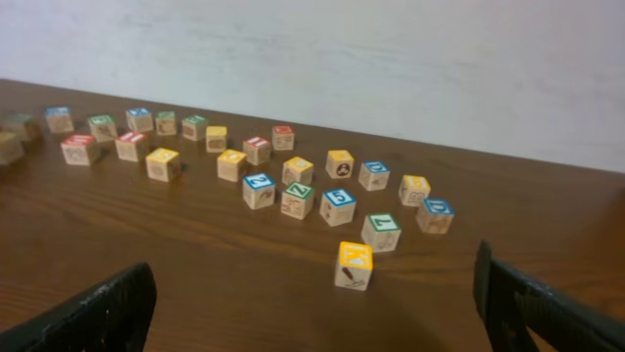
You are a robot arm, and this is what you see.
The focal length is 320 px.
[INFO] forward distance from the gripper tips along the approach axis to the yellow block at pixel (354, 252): 17 cm
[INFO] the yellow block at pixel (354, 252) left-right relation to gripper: Right
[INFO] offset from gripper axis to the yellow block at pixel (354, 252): Right by 4 cm and down by 12 cm
